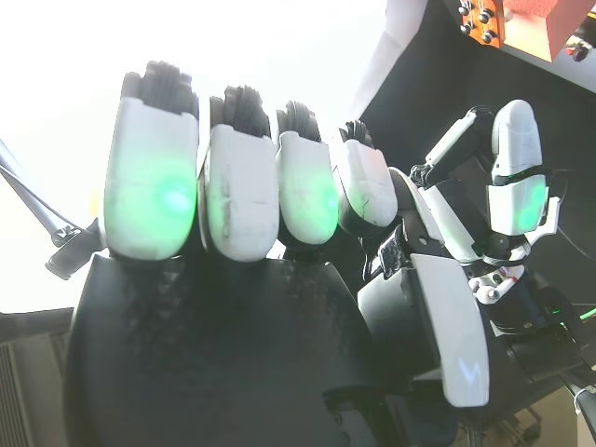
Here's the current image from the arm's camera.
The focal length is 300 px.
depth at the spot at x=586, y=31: 32 centimeters.
